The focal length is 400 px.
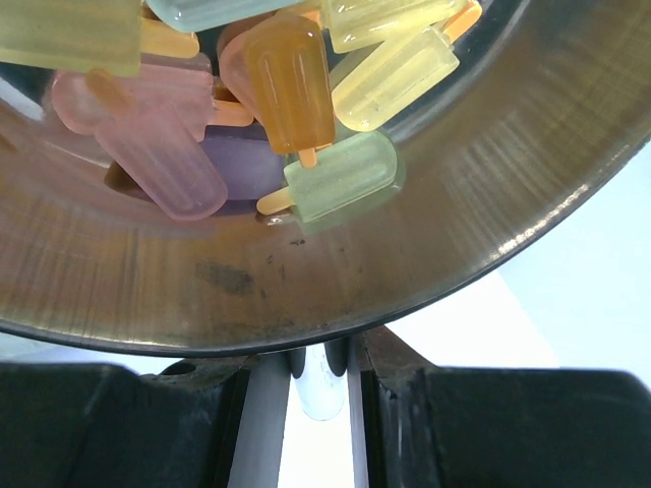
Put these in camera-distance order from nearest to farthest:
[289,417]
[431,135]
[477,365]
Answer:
[431,135], [289,417], [477,365]

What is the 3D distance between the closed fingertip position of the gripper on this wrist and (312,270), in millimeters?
54

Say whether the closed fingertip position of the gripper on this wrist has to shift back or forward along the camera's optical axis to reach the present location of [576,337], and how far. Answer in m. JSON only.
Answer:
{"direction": "forward", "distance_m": 0.456}

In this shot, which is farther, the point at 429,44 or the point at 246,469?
the point at 429,44

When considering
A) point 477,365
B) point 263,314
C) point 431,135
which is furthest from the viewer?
point 477,365

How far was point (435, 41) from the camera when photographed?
10.5cm

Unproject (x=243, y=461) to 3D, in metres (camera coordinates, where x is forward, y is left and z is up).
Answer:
(0.071, 0.016, -0.039)

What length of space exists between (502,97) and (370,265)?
0.059 metres

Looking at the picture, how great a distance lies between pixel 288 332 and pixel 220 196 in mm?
42

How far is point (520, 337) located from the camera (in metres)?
0.641

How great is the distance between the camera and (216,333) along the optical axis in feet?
0.272

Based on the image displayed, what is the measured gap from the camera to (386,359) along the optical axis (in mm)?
79

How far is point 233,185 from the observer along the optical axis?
0.105 meters

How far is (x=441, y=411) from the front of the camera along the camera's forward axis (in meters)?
0.032

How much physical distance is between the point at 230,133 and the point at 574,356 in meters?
0.676

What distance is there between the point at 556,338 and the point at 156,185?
68.5cm

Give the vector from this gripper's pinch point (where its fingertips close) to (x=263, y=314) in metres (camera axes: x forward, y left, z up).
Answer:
(-0.061, 0.010, 0.003)

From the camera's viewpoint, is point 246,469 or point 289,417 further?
point 289,417

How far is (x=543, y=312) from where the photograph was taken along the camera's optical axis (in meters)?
0.644

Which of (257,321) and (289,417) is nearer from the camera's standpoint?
(257,321)

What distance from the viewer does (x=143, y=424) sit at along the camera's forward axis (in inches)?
1.63

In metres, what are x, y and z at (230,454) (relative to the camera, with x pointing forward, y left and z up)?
(0.065, 0.017, -0.035)

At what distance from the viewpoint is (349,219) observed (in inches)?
4.04

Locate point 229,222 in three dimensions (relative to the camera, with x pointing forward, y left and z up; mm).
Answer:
(103, 27, 5)

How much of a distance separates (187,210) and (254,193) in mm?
17

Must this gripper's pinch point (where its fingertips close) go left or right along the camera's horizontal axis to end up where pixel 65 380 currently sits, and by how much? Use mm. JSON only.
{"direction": "left", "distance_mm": 17}
